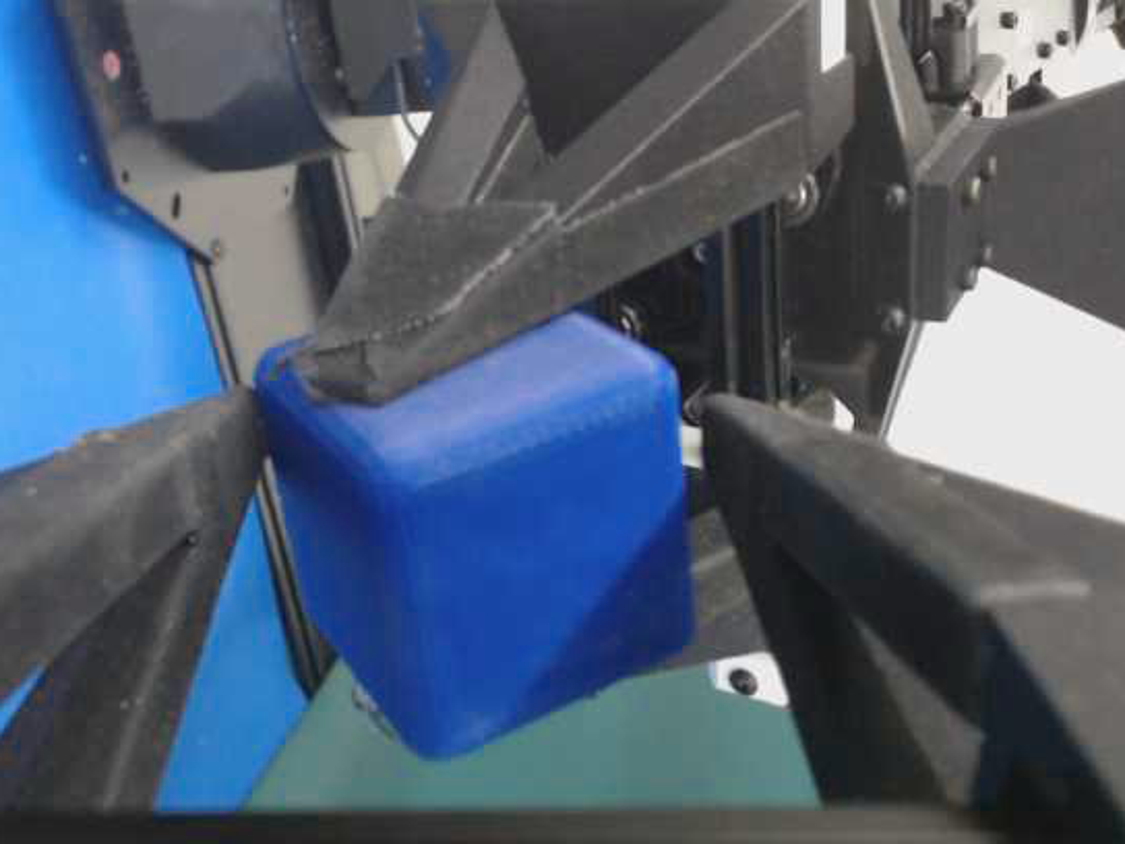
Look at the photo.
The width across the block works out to 48 mm.
